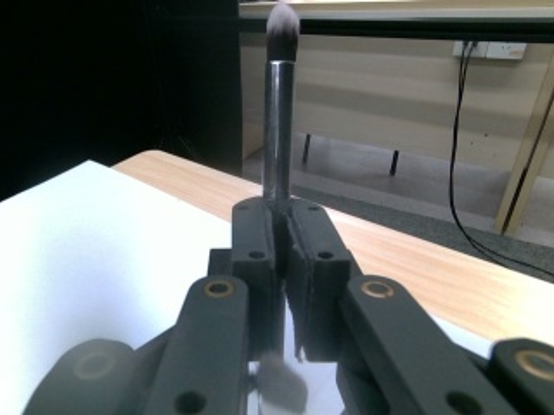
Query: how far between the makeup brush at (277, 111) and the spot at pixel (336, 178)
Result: approx. 173.0cm
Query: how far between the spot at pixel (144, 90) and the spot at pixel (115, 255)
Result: approx. 111.8cm
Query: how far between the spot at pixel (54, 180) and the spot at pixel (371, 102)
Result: approx. 117.4cm
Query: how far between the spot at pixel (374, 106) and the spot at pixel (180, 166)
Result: approx. 104.0cm
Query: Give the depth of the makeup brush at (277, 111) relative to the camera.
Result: approx. 8.1cm
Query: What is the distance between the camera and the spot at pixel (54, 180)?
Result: approx. 45.9cm
